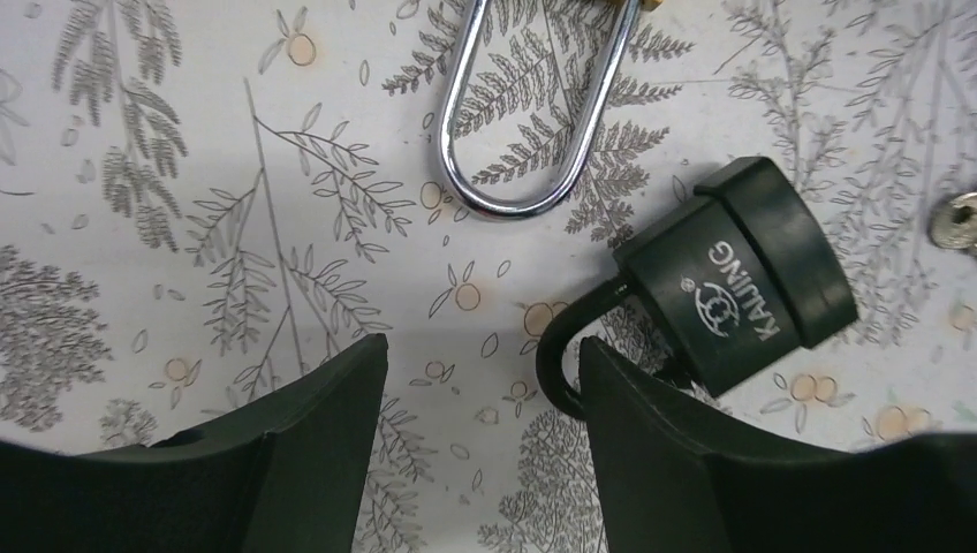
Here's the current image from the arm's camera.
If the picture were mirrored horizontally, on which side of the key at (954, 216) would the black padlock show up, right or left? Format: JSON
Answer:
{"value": "right"}
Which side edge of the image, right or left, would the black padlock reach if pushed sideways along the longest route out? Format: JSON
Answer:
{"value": "left"}
